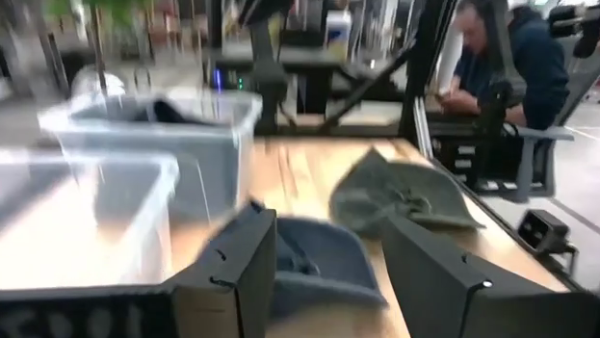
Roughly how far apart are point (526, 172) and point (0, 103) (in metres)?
3.62

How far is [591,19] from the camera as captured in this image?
0.53 meters

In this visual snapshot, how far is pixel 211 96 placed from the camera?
1.701 feet

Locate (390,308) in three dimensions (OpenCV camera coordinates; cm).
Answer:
(9.0, 13.9, 30.7)

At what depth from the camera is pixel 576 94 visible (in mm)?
1187

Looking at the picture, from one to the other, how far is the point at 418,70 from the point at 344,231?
0.51 metres

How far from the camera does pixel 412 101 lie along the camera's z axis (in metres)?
0.74

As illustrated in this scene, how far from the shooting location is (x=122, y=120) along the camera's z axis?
0.51m

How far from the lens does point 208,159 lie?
406mm

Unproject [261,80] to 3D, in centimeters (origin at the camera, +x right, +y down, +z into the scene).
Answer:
(-8.1, -18.7, 66.0)

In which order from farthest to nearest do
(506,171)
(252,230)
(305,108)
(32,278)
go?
1. (506,171)
2. (305,108)
3. (32,278)
4. (252,230)

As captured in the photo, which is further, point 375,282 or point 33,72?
point 33,72

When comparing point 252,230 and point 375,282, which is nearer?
point 252,230

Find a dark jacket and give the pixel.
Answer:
[539,65]

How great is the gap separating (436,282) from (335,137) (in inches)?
25.70

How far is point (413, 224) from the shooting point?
0.09m

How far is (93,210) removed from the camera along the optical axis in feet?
1.22

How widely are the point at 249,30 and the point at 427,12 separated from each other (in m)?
0.37
